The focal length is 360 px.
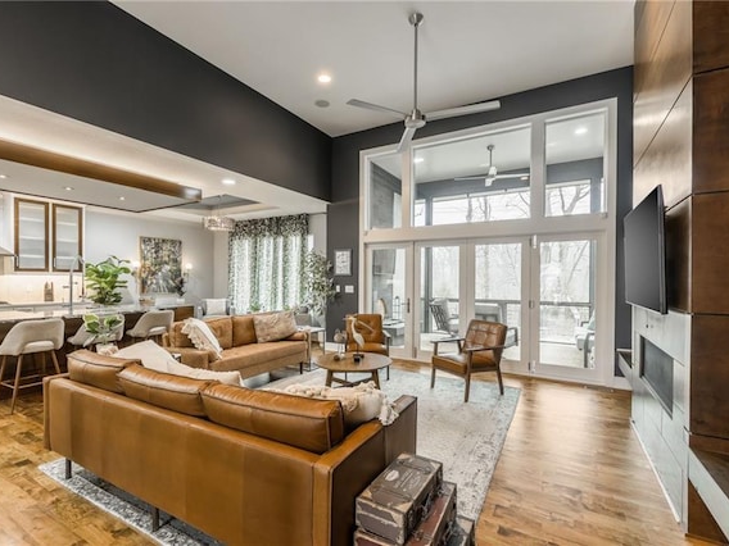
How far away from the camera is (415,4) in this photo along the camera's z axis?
134 inches

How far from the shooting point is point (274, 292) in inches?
330

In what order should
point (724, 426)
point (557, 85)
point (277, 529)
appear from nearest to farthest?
point (277, 529)
point (724, 426)
point (557, 85)

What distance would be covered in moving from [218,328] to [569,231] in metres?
4.74

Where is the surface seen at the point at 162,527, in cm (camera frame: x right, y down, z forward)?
(-112, 141, 195)

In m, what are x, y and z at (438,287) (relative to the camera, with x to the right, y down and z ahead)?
(1.18, 0.24, 5.83)

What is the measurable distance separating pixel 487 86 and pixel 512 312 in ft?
10.3

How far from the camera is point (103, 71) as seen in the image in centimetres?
324

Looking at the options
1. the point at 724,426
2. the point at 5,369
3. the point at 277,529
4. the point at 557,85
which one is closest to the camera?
the point at 277,529

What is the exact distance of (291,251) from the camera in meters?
8.16

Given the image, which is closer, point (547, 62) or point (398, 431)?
point (398, 431)

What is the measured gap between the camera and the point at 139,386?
1952 mm

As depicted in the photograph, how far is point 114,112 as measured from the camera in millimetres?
3335

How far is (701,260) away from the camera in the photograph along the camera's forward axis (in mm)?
1995

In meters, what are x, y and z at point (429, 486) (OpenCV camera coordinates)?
(0.28, 0.92, 1.57)

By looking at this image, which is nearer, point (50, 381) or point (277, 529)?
point (277, 529)

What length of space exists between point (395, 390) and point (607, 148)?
4044mm

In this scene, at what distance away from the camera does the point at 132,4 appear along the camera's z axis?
3290mm

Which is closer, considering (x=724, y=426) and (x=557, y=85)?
(x=724, y=426)

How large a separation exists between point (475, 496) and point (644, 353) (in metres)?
2.04

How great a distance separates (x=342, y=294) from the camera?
6665 millimetres

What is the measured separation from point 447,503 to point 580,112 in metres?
5.13

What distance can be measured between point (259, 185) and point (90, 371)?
3703 millimetres
